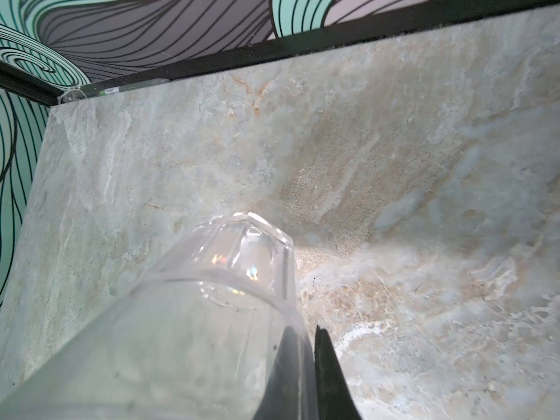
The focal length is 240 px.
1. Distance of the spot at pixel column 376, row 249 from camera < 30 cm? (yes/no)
Yes
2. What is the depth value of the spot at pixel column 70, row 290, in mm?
294 mm
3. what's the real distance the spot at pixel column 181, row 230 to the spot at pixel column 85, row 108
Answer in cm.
25 cm
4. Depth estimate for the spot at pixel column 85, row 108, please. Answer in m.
0.35 m
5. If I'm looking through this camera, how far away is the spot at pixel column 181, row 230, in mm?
233 mm
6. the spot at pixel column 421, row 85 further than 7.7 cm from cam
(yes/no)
Yes
